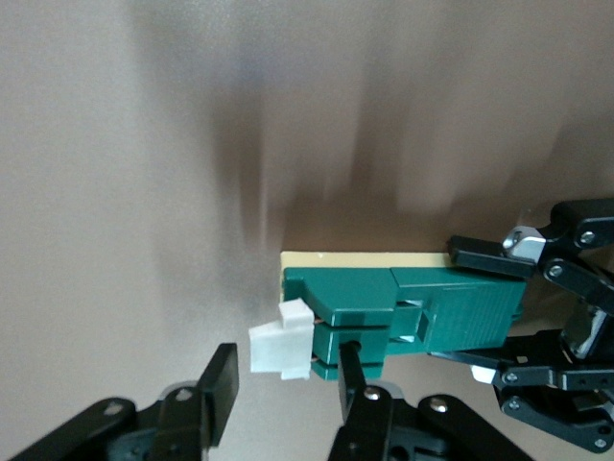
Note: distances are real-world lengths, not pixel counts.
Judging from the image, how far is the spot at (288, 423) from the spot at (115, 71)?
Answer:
8.7 inches
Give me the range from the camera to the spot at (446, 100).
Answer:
6.4 inches
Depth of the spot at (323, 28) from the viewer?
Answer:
5.7 inches
